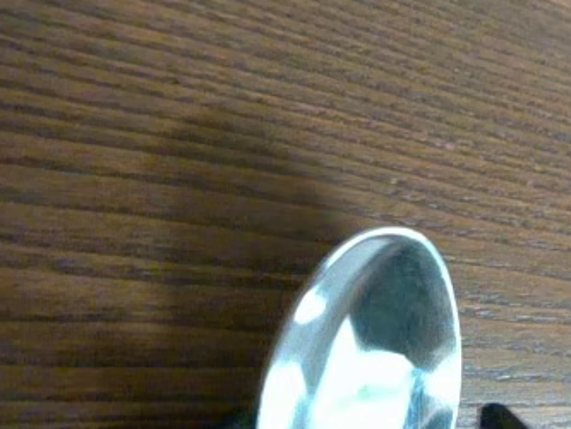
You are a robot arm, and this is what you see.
**Give me the depth of pixel <300, 67>. In mm, please. Number only.**
108

**Please tell me the depth of pixel <388, 371> as seen from the camera. In mm, please. Number only.**
99

**I'm wondering how far pixel <388, 371> is from pixel <300, 67>. In mm, please. Number only.**
59

**How far back from the lens is pixel <319, 208> in mm? Number only.**
107

